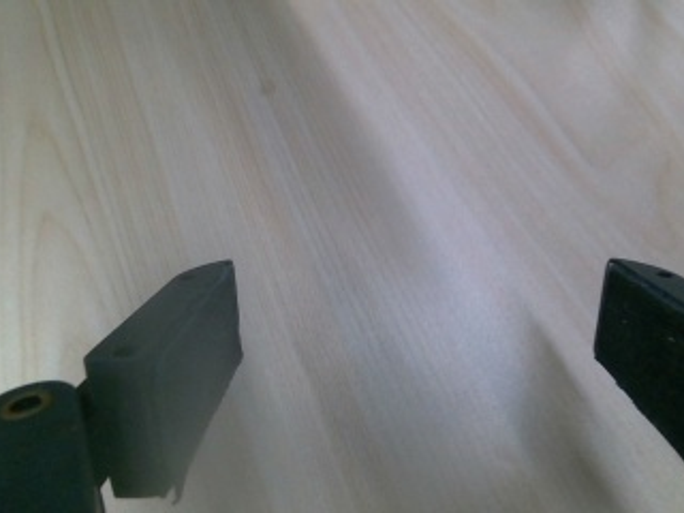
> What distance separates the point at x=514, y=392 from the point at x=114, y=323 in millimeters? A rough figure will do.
Roughly 111 mm
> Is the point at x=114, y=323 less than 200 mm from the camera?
Yep
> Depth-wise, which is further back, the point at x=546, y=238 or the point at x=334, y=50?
The point at x=334, y=50
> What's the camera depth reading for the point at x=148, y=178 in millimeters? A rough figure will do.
Roughly 155 mm
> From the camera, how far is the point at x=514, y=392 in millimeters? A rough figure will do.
Roughly 116 mm
